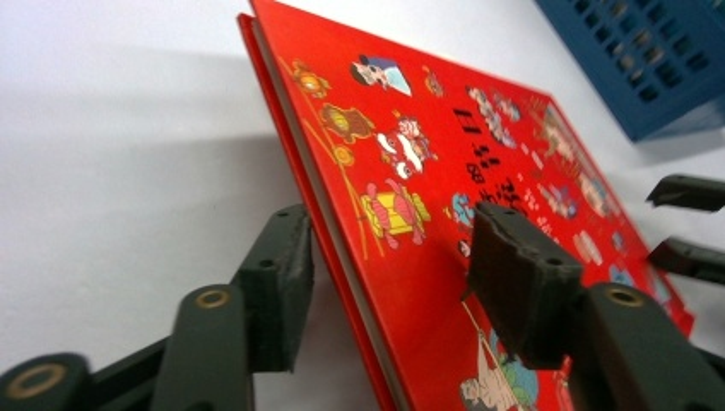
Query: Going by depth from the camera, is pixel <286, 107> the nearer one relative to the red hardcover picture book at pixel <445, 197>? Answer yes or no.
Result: Yes.
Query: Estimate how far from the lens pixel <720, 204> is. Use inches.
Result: 9.2 inches.
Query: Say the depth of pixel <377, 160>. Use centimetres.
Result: 10.3 centimetres.
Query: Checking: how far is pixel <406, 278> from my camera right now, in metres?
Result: 0.088 metres.
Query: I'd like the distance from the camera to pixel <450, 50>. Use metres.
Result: 0.267 metres.
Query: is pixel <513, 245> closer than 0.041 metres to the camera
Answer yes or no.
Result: No.
